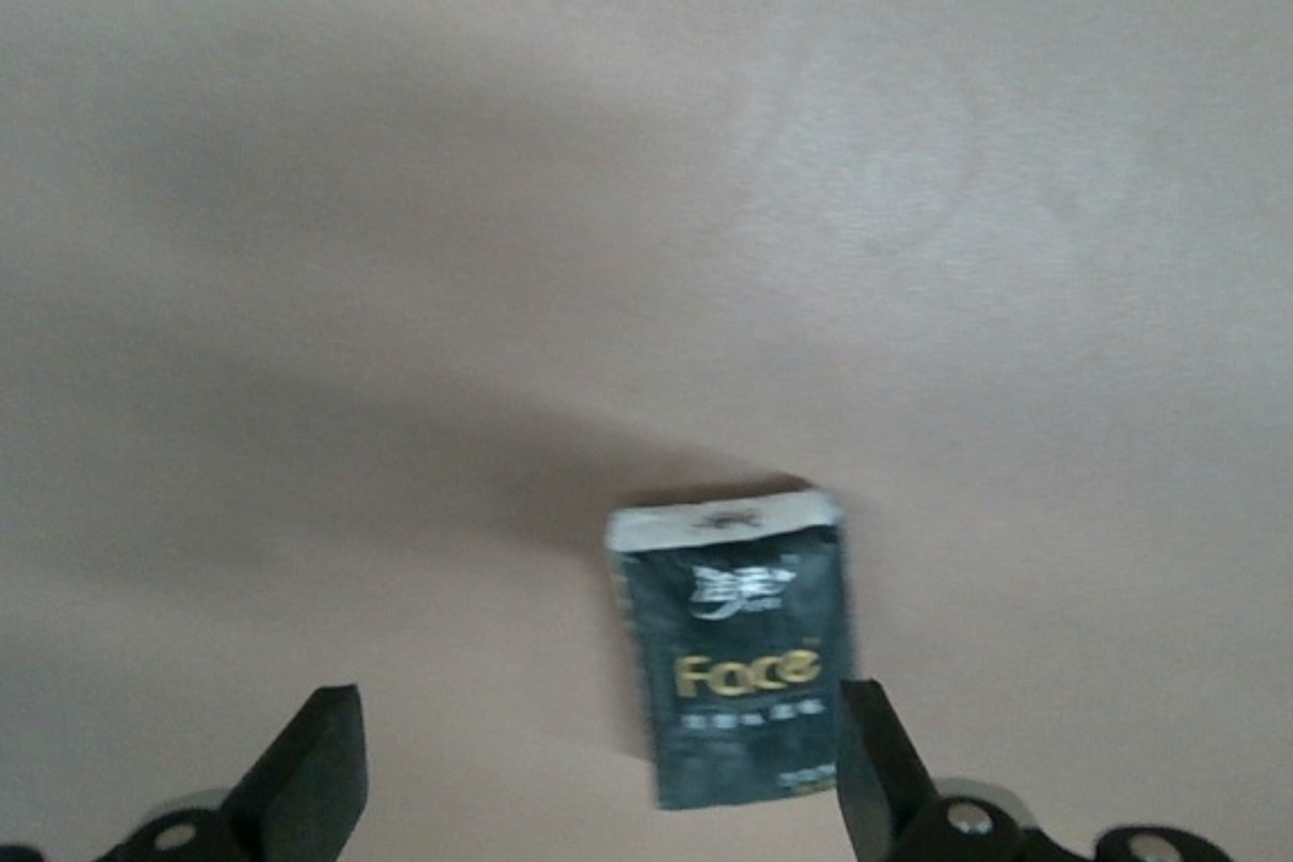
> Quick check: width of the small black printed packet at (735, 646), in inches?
1.9 in
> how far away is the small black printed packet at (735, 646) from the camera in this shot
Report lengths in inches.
7.7 in
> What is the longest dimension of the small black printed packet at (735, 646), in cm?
7.1 cm
